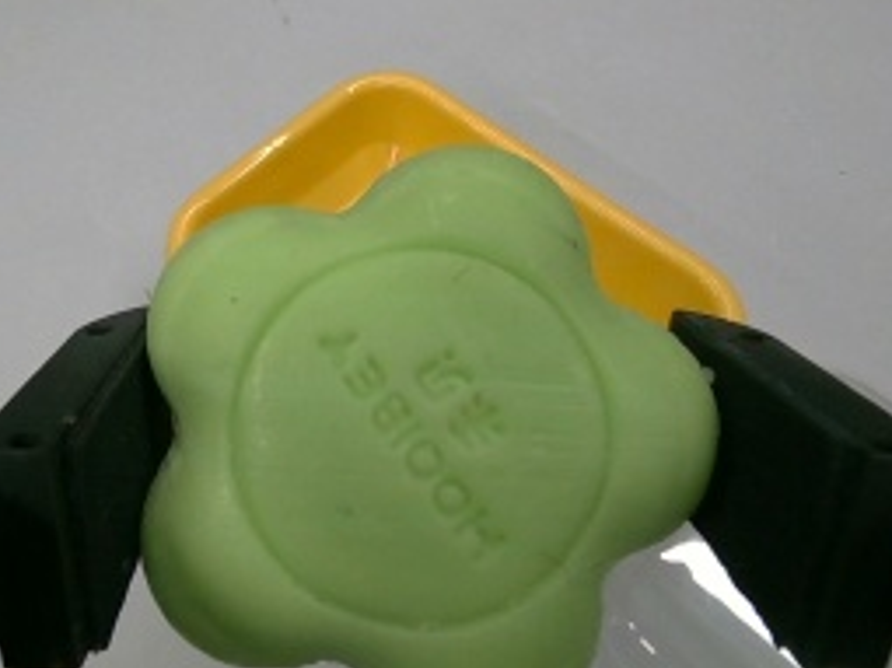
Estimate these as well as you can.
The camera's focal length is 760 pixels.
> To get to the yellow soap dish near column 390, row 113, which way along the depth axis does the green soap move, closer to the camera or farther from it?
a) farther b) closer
a
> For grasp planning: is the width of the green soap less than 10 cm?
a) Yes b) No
a
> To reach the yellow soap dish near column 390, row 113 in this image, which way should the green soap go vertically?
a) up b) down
a
